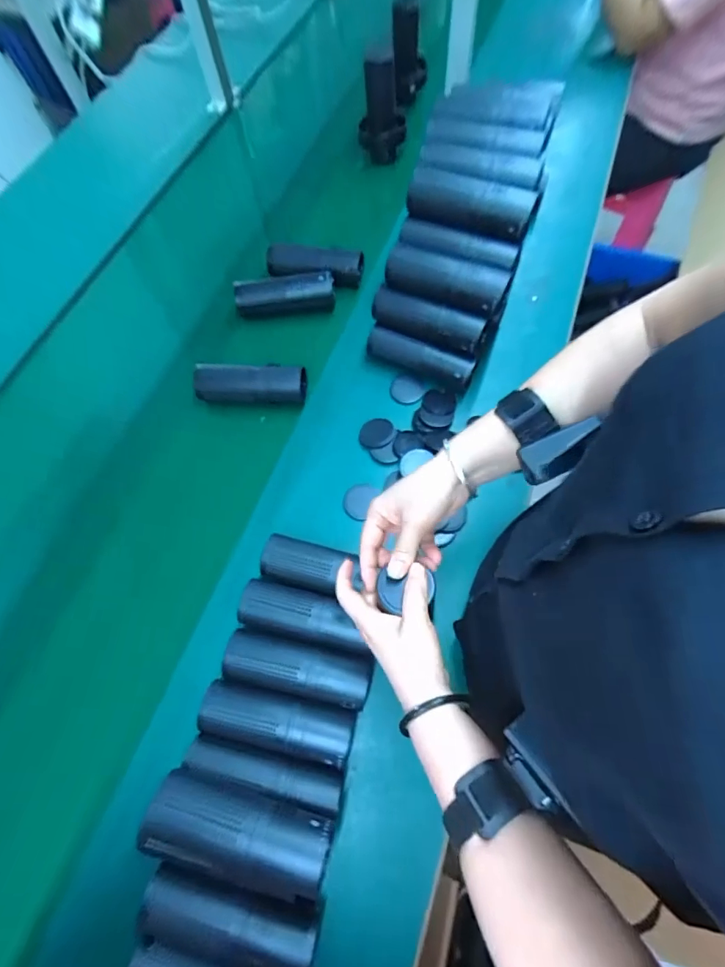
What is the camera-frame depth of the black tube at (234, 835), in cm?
40.8
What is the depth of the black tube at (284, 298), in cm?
74.5
